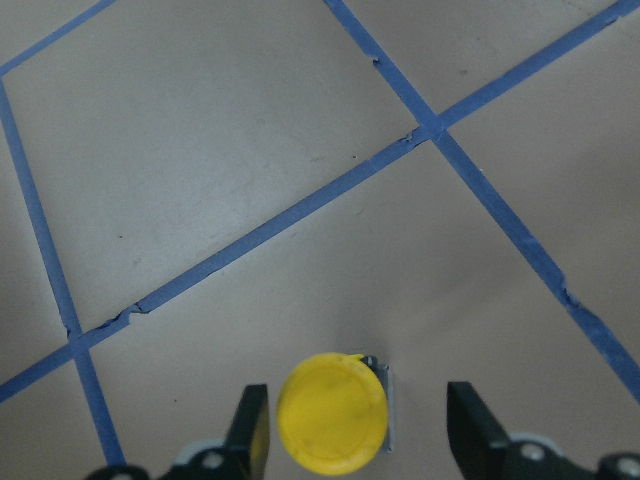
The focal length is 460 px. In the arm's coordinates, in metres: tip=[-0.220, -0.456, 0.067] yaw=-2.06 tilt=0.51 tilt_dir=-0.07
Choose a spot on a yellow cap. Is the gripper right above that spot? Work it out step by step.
Yellow cap: pixel (332, 404)
Where the gripper would land: (357, 410)
Error right in the picture ≈ -0.007 m
Error up in the picture ≈ 0.002 m
Picture right, in the arm's axes = (cos(yaw), sin(yaw)) = (cos(-2.06), sin(-2.06)) = (-0.470, -0.883)
Picture up, in the arm's axes = (-sin(yaw), cos(yaw)) = (0.883, -0.470)
Move = error right * picture right + error up * picture up = -0.007 * (-0.470, -0.883) + 0.002 * (0.883, -0.470) = (0.005, 0.005) m
Target = tip + move = (-0.220, -0.456) + (0.005, 0.005) = (-0.215, -0.451) m
Length of the move = sqrt(0.005^2 + 0.005^2) = 0.007 m
Lined up (within 0.02 m)? 0.007 < 0.02, so yes
